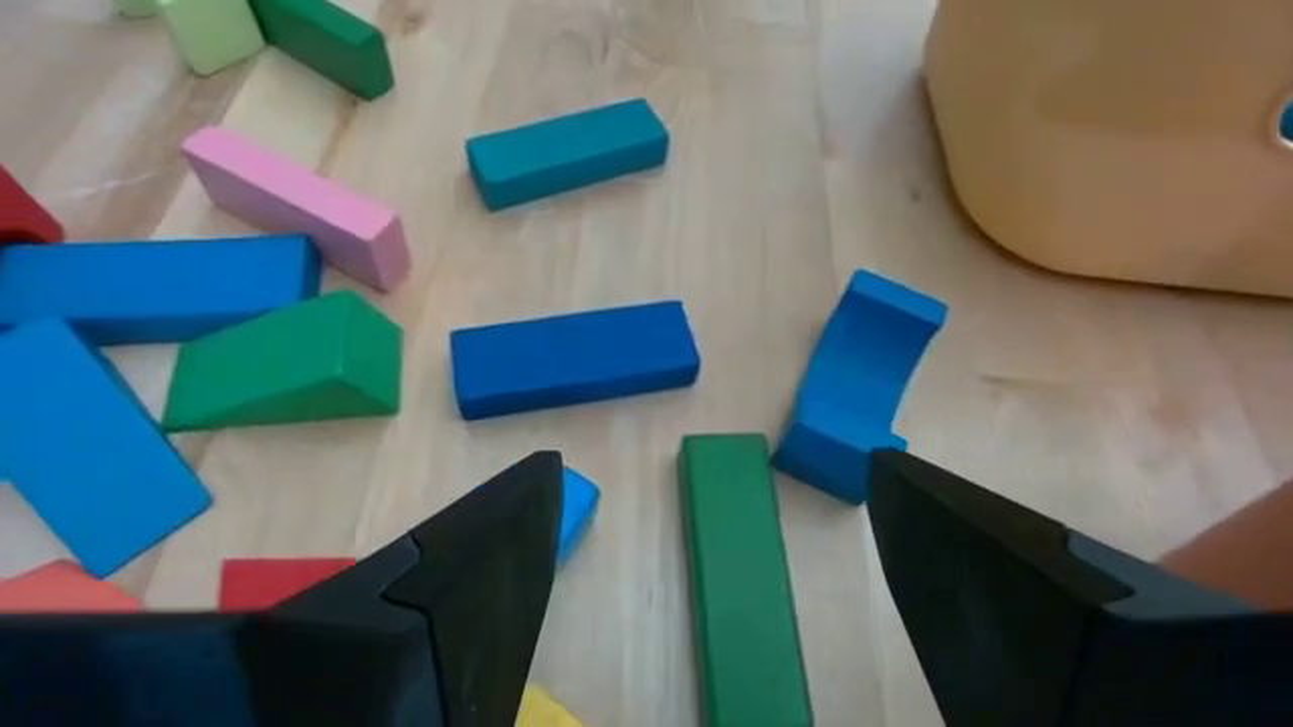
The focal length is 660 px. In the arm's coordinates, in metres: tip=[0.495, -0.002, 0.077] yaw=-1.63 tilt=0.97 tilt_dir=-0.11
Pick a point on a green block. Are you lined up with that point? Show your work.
Green block: pixel (742, 596)
Going straight down, the gripper lands at: (670, 599)
Gap right in the image: about 0.016 m
Gap up in the image: about -0.002 m
Image right, in the arm's axes = (cos(yaw), sin(yaw)) = (cos(-1.63), sin(-1.63)) = (-0.059, -0.998)
Image up, in the arm's axes = (-sin(yaw), cos(yaw)) = (0.998, -0.059)
Move = gap right * image right + gap up * image up = 0.016 * (-0.059, -0.998) + (-0.002) * (0.998, -0.059) = (-0.003, -0.016) m
New position = tip + move = (0.495, -0.002) + (-0.003, -0.016) = (0.492, -0.018) m
Length of the move = sqrt((-0.003)^2 + (-0.016)^2) = 0.016 m
Lined up (within 0.02 m)? 0.016 < 0.02, so yes
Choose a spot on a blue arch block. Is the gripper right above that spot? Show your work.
Blue arch block: pixel (885, 320)
Going straight down, the gripper lands at: (670, 599)
Gap right in the image: about 0.063 m
Gap up in the image: about 0.076 m
Image right, in the arm's axes = (cos(yaw), sin(yaw)) = (cos(-1.63), sin(-1.63)) = (-0.059, -0.998)
Image up, in the arm's axes = (-sin(yaw), cos(yaw)) = (0.998, -0.059)
Move = gap right * image right + gap up * image up = 0.063 * (-0.059, -0.998) + 0.076 * (0.998, -0.059) = (0.072, -0.067) m
New position = tip + move = (0.495, -0.002) + (0.072, -0.067) = (0.567, -0.069) m
Length of the move = sqrt(0.072^2 + (-0.067)^2) = 0.098 m
Lined up (within 0.02 m)? 0.098 >= 0.02, so no
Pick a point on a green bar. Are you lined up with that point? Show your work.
Green bar: pixel (312, 29)
Going straight down, the gripper lands at: (670, 599)
Gap right in the image: about -0.138 m
Gap up in the image: about 0.195 m
Image right, in the arm's axes = (cos(yaw), sin(yaw)) = (cos(-1.63), sin(-1.63)) = (-0.059, -0.998)
Image up, in the arm's axes = (-sin(yaw), cos(yaw)) = (0.998, -0.059)
Move = gap right * image right + gap up * image up = -0.138 * (-0.059, -0.998) + 0.195 * (0.998, -0.059) = (0.203, 0.126) m
New position = tip + move = (0.495, -0.002) + (0.203, 0.126) = (0.698, 0.124) m
Length of the move = sqrt(0.203^2 + 0.126^2) = 0.239 m
Lined up (within 0.02 m)? 0.239 >= 0.02, so no
